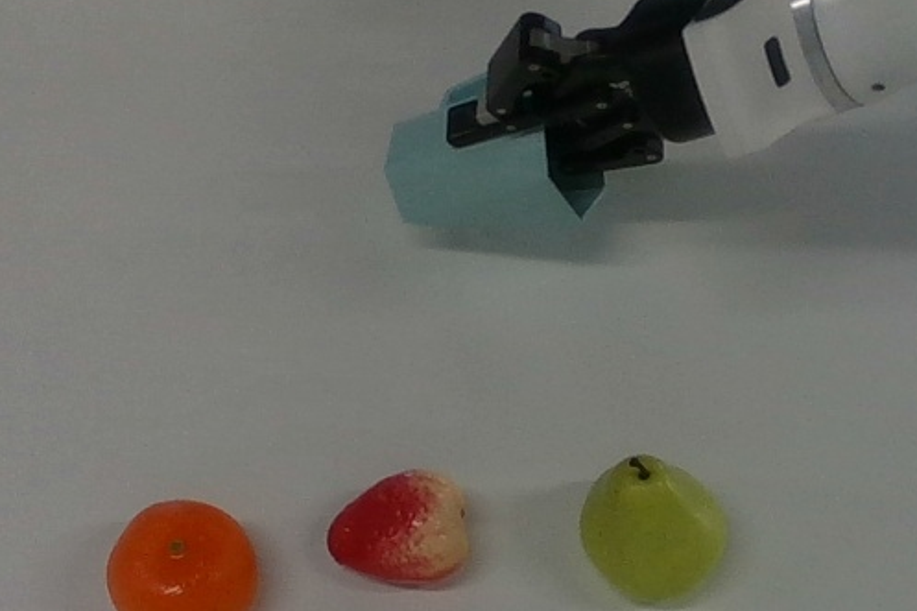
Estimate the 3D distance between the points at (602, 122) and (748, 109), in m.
0.139
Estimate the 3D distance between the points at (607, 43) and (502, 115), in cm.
8.1
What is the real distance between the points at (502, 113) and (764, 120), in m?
0.178
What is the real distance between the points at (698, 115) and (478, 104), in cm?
13.4
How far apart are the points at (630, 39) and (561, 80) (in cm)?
4.6
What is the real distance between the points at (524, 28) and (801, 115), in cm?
14.9
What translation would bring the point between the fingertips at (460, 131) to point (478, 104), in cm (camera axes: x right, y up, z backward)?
1.1, 0.9, 2.7
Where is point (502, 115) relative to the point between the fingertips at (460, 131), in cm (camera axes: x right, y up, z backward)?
2.3, 0.0, 4.0
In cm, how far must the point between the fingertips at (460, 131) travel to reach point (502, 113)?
4.7
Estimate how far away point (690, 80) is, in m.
0.790
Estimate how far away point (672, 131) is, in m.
0.820
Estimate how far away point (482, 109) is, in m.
0.880
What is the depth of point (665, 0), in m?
0.796
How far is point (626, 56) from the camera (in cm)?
80.2
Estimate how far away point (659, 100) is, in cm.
80.3
